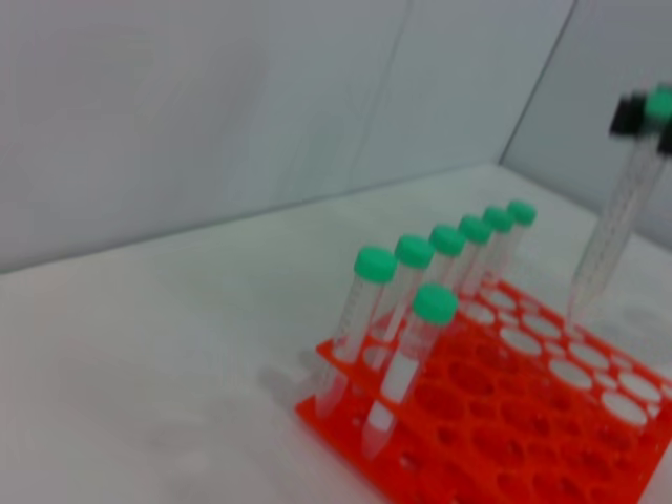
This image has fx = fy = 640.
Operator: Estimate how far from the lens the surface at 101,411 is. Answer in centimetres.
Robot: about 33.9 centimetres
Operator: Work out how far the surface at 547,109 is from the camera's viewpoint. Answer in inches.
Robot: about 35.5 inches
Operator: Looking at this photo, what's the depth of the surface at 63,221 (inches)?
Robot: about 17.2 inches
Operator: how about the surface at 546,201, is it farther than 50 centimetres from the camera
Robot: yep
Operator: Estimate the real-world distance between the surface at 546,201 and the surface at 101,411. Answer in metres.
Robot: about 0.694 metres
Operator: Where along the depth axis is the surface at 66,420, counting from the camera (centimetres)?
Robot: about 32.8 centimetres
